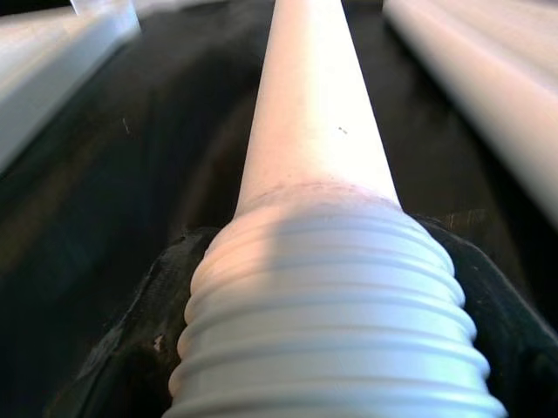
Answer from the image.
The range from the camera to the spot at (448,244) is 7 centimetres.
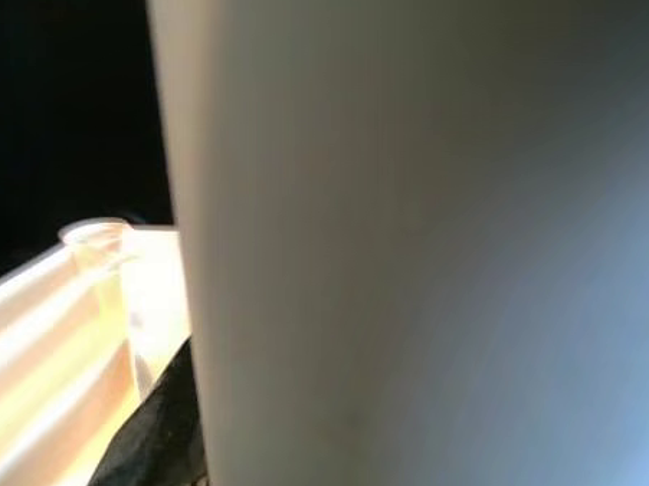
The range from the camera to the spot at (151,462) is 6 centimetres.
